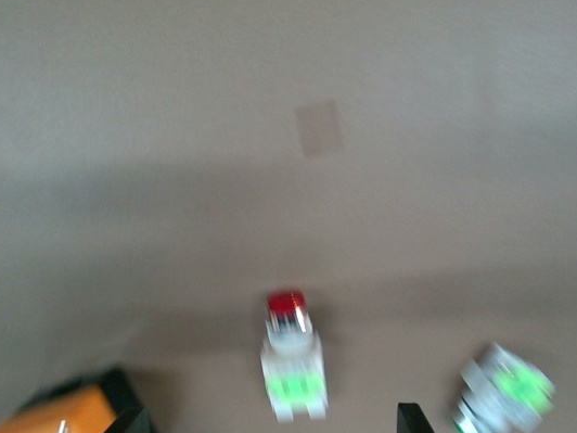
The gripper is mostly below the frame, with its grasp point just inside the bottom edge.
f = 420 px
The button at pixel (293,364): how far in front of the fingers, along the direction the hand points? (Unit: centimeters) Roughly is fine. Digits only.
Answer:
9
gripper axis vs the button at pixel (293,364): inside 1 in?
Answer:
Yep
